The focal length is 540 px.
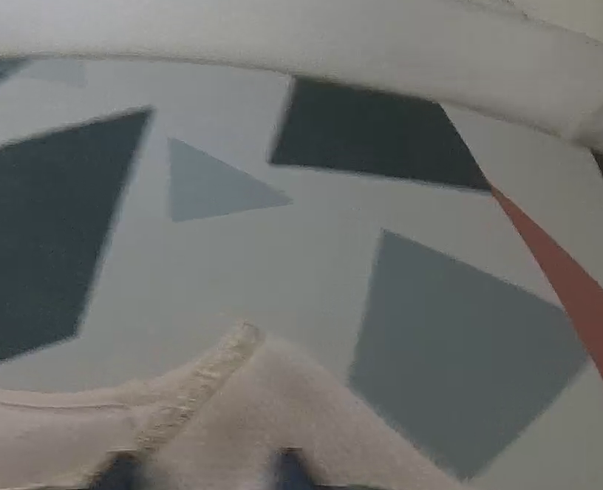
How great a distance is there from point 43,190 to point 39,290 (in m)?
0.057

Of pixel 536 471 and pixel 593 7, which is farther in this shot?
pixel 593 7

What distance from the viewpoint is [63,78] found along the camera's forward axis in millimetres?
286

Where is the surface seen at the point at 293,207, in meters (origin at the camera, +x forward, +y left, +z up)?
(0.236, 0.003, 0.016)

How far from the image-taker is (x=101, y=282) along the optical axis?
0.200 m

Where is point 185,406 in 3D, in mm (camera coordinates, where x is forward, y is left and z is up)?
(147, 32, -45)

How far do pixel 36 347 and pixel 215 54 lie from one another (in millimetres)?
198

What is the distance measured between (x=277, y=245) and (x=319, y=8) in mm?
141

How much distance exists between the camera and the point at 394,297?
0.212 meters

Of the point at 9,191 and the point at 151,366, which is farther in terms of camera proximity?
the point at 9,191

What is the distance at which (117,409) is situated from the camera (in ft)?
0.477

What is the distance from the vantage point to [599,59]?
0.885 feet

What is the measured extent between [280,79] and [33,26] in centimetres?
15.3

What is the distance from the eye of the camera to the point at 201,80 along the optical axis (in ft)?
0.958

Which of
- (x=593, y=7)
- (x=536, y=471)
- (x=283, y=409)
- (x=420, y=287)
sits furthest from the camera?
(x=593, y=7)

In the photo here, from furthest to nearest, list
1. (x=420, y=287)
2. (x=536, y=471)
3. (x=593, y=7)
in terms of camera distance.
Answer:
1. (x=593, y=7)
2. (x=420, y=287)
3. (x=536, y=471)

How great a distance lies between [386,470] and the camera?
0.474 ft

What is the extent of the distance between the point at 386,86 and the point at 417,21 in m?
0.045

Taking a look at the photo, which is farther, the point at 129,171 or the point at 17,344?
the point at 129,171

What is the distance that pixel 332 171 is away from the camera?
25.4 cm

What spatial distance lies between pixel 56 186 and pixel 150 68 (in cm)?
10.2

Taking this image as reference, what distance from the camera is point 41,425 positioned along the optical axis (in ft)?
0.456

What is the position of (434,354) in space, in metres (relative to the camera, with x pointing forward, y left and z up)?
(0.198, -0.050, -0.039)
